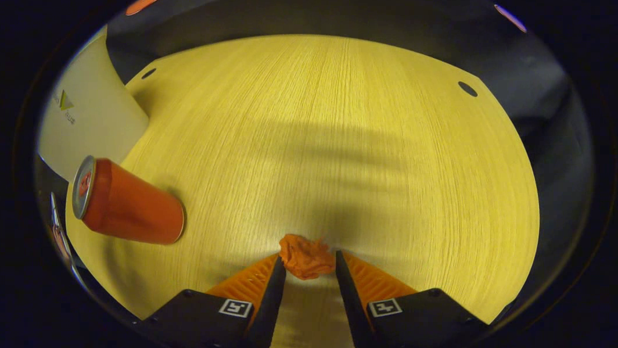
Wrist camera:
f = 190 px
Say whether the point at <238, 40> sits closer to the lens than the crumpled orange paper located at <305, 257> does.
nope

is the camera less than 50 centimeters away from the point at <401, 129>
yep

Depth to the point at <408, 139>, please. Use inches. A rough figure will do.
I'd say 8 inches.

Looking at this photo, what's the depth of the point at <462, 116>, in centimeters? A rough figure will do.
22 centimeters, roughly.

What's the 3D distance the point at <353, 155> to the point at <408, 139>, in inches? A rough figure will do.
Looks like 3 inches.

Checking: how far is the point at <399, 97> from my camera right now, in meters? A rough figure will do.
I'd estimate 0.23 meters.

